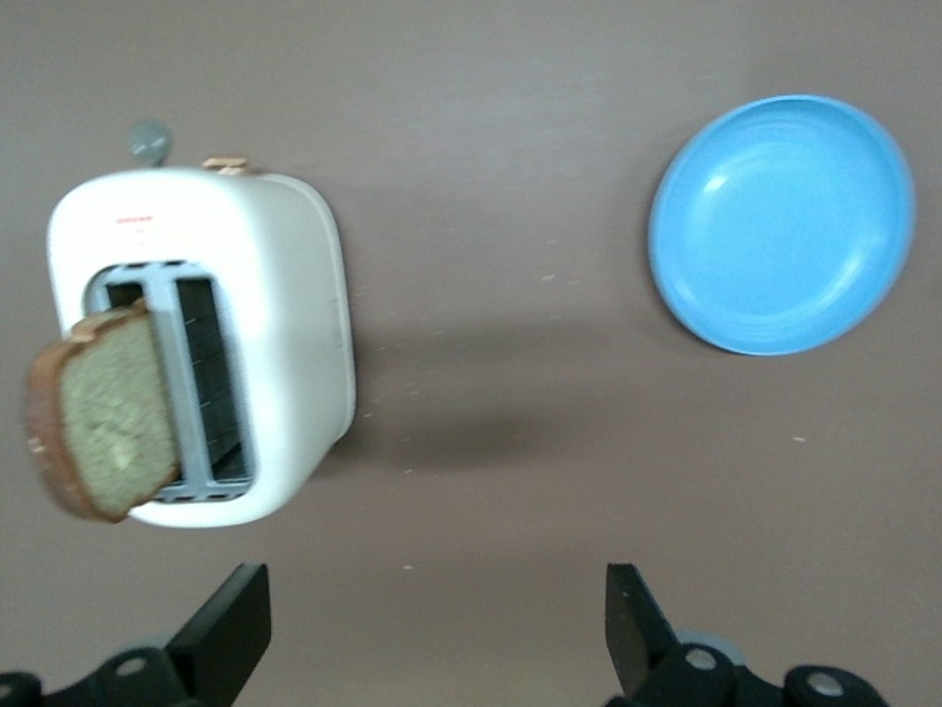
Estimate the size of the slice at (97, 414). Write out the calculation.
Actual size ≈ 10.7 cm
Edges: (78, 323), (119, 519)
Apparent size = √((119 - 78)² + (519 - 323)²) = 200 px
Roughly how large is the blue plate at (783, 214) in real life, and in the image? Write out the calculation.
Actual size ≈ 20.0 cm
Edges: (651, 225), (911, 225)
Apparent size = 911 - 651 = 260 px
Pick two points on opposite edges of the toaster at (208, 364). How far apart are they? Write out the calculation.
Actual size ≈ 21.5 cm
Edges: (183, 168), (230, 523)
Apparent size = √((230 - 183)² + (523 - 168)²) = 358 px
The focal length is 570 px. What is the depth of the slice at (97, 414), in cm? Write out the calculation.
Distance from the camera = focal length × actual size / apparent size = 570 × 10.7 / 200 = 30.5 cm
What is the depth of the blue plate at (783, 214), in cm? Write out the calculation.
Distance from the camera = focal length × actual size / apparent size = 570 × 20.0 / 260 = 43.8 cm
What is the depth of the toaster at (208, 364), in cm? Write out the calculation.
Distance from the camera = focal length × actual size / apparent size = 570 × 21.5 / 358 = 34.2 cm
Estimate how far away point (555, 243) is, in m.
0.47
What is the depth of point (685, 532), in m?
0.53
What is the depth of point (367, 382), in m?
0.50
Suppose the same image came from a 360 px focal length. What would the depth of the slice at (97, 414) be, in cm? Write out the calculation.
Distance from the camera = focal length × actual size / apparent size = 360 × 10.7 / 200 = 19.3 cm
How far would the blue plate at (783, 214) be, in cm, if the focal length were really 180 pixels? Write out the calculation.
Distance from the camera = focal length × actual size / apparent size = 180 × 20.0 / 260 = 13.8 cm
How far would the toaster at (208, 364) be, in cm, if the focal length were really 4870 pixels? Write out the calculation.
Distance from the camera = focal length × actual size / apparent size = 4870 × 21.5 / 358 = 292.5 cm
